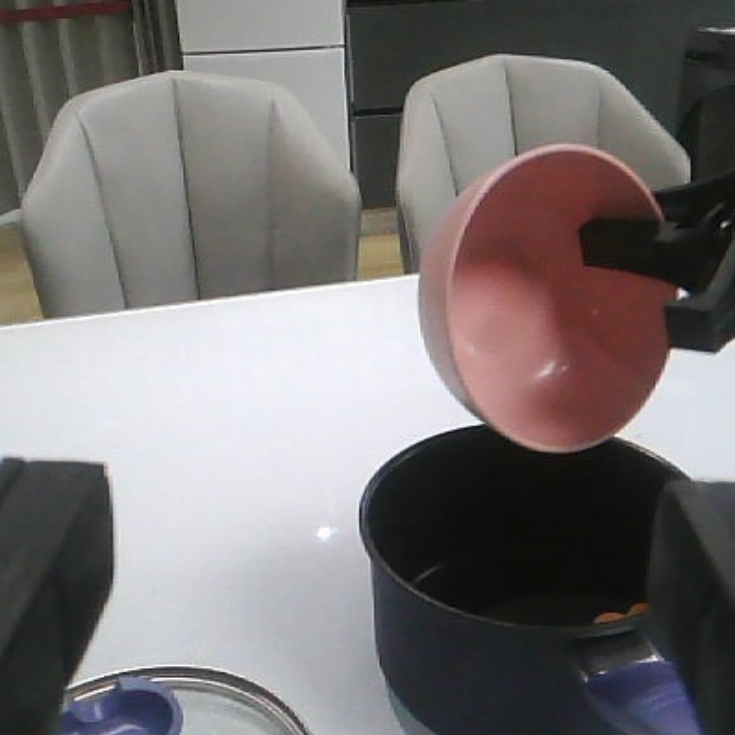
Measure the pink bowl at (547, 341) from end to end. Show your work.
Actual size ≈ 12.6 cm
Edge pixels: (520, 156), (574, 449)
Apparent size = √((574 − 520)² + (449 − 156)²) = 298 px
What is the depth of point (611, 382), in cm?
41.8
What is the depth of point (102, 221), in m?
1.241
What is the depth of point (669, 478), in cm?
45.4
